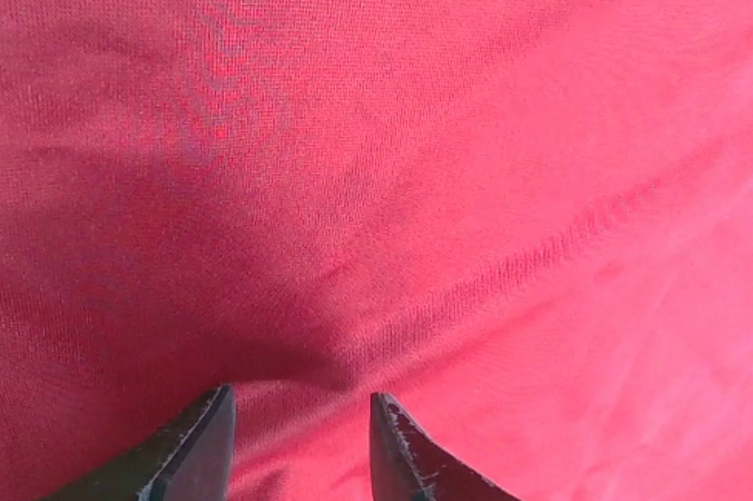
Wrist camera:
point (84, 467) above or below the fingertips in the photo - below
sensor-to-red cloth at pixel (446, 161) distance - 0.139 meters
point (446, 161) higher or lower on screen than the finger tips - higher
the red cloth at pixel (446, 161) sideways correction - right by 0.035 meters
